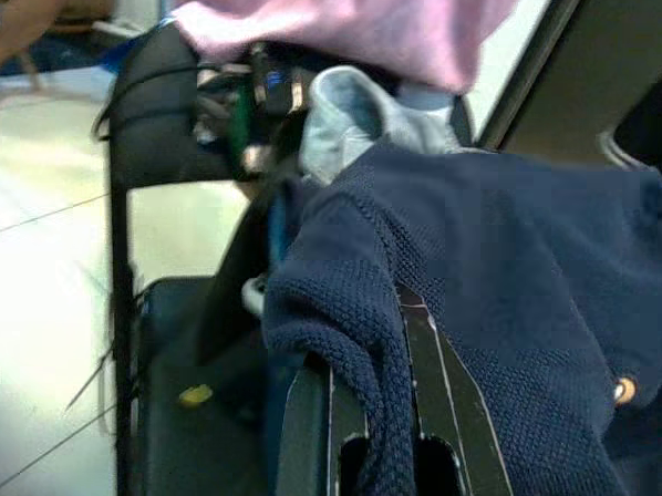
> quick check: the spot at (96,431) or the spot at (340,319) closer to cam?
the spot at (340,319)
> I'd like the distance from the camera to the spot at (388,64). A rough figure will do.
390mm
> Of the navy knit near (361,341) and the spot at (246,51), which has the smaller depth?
the navy knit near (361,341)
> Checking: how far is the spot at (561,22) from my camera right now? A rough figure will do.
1079mm
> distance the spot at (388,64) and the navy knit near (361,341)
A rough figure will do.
363mm
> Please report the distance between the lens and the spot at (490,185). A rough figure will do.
160mm
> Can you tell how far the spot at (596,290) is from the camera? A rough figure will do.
153mm
